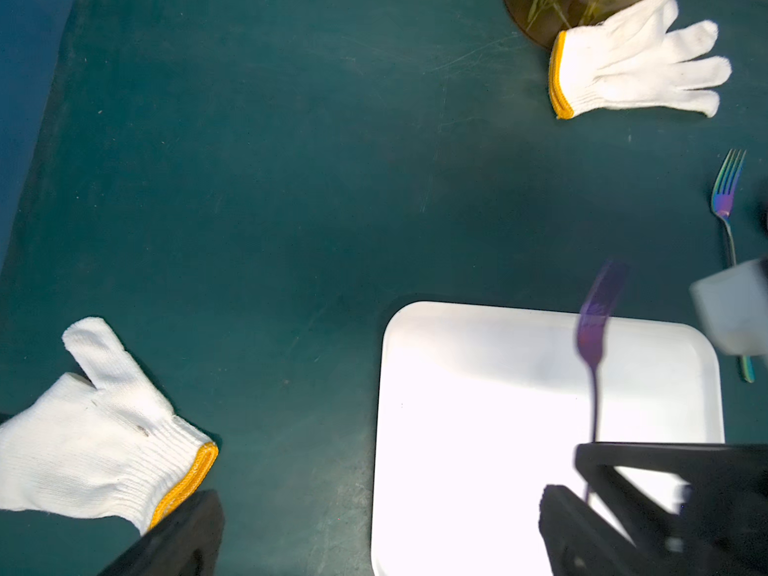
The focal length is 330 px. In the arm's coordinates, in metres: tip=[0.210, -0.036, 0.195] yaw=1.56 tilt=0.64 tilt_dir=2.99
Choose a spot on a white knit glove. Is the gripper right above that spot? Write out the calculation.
White knit glove: at (96, 453)
Where the gripper would land: (359, 405)
Gap right in the picture ≈ -0.195 m
Gap up in the picture ≈ -0.029 m
Picture right, in the arm's axes = (cos(yaw), sin(yaw)) = (cos(1.56), sin(1.56)) = (0.011, 1.000)
Picture up, in the arm's axes = (-sin(yaw), cos(yaw)) = (-1.000, 0.011)
Move = gap right × picture right + gap up × picture up = -0.195 × (0.011, 1.000) + (-0.029) × (-1.000, 0.011) = (0.027, -0.195) m
Target = tip + move = (0.210, -0.036) + (0.027, -0.195) = (0.237, -0.231) m
Distance to move = √(0.027² + (-0.195)²) = 0.197 m
Lined up (within 0.02 m)? 0.197 ≥ 0.02, so no
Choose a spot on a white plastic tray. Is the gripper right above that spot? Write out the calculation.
White plastic tray: at (484, 406)
Where the gripper would land: (359, 405)
Gap right in the picture ≈ 0.107 m
Gap up in the picture ≈ -0.003 m
Picture right, in the arm's axes = (cos(yaw), sin(yaw)) = (cos(1.56), sin(1.56)) = (0.011, 1.000)
Picture up, in the arm's axes = (-sin(yaw), cos(yaw)) = (-1.000, 0.011)
Move = gap right × picture right + gap up × picture up = 0.107 × (0.011, 1.000) + (-0.003) × (-1.000, 0.011) = (0.004, 0.107) m
Target = tip + move = (0.210, -0.036) + (0.004, 0.107) = (0.214, 0.071) m
Distance to move = √(0.004² + 0.107²) = 0.107 m
Lined up (within 0.02 m)? 0.107 ≥ 0.02, so no
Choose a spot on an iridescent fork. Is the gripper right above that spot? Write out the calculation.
Iridescent fork: at (724, 188)
Where the gripper would land: (359, 405)
Gap right in the picture ≈ 0.363 m
Gap up in the picture ≈ 0.192 m
Picture right, in the arm's axes = (cos(yaw), sin(yaw)) = (cos(1.56), sin(1.56)) = (0.011, 1.000)
Picture up, in the arm's axes = (-sin(yaw), cos(yaw)) = (-1.000, 0.011)
Move = gap right × picture right + gap up × picture up = 0.363 × (0.011, 1.000) + 0.192 × (-1.000, 0.011) = (-0.188, 0.365) m
Target = tip + move = (0.210, -0.036) + (-0.188, 0.365) = (0.022, 0.329) m
Distance to move = √((-0.188)² + 0.365²) = 0.411 m
Lined up (within 0.02 m)? 0.411 ≥ 0.02, so no
